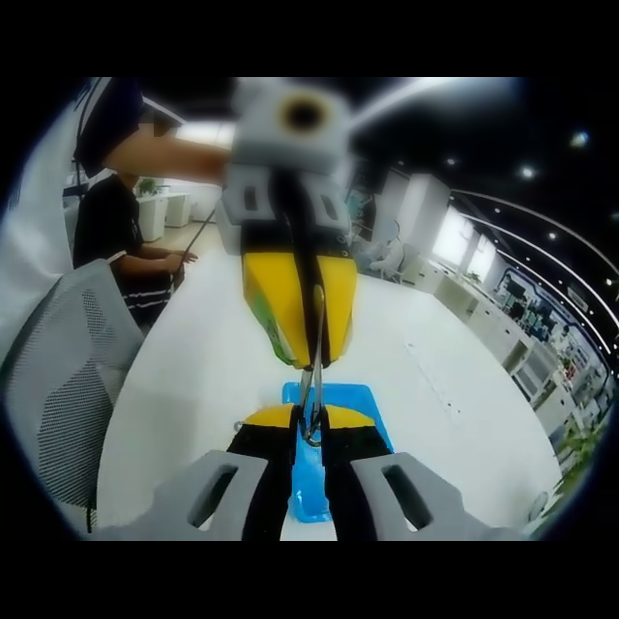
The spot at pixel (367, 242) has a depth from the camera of 252 centimetres.
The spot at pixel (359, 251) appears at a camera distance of 246 centimetres.
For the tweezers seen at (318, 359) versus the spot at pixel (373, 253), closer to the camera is the tweezers seen at (318, 359).
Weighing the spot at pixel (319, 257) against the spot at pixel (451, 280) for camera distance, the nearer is the spot at pixel (319, 257).
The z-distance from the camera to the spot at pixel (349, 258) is 10 centimetres.
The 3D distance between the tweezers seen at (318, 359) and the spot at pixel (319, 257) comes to 5 centimetres.
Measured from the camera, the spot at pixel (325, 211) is 11 centimetres away.
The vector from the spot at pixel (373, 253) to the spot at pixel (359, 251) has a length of 22 centimetres.
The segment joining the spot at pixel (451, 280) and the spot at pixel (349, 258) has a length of 324 centimetres.
